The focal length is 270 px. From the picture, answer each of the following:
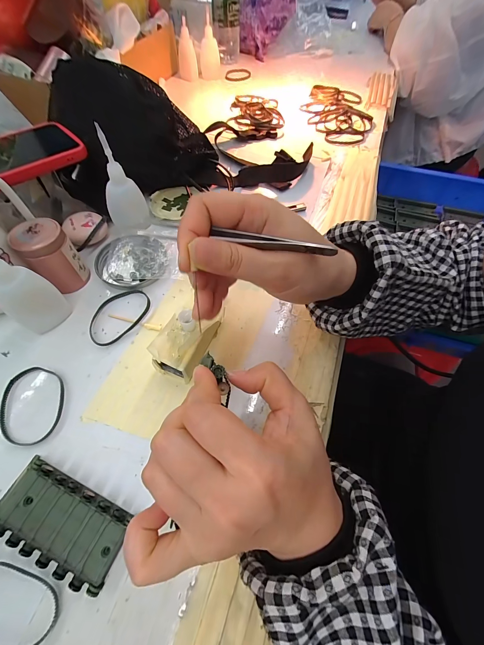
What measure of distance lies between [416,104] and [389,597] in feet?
3.49

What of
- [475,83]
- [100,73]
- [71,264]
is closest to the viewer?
[71,264]

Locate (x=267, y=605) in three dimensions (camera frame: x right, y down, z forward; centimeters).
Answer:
(1.3, 14.5, 13.5)

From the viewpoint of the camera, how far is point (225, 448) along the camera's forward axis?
0.12 m

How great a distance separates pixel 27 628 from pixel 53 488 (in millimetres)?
74

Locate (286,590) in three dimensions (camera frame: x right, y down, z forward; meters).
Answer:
(0.023, 0.136, 0.134)

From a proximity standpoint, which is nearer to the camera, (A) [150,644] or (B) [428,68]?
(A) [150,644]

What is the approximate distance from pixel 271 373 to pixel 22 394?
22.2 centimetres

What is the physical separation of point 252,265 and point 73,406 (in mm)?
198

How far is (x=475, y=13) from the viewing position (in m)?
0.62

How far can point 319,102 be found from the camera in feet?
1.79

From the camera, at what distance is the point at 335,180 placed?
0.42 meters

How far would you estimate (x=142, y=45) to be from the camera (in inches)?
20.22

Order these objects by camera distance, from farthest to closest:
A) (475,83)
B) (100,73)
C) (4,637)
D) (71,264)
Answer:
(475,83), (100,73), (71,264), (4,637)

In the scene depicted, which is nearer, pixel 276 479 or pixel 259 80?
pixel 276 479

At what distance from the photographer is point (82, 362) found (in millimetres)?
250

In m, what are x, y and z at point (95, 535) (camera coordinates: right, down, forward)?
(-0.098, 0.142, 0.177)

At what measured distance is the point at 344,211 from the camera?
1.218 ft

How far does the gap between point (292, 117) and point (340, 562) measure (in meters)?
0.66

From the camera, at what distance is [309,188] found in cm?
40.7

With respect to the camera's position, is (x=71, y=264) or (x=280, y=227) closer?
(x=280, y=227)

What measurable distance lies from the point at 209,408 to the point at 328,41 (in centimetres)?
103.2

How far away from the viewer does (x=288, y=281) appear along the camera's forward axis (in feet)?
0.55
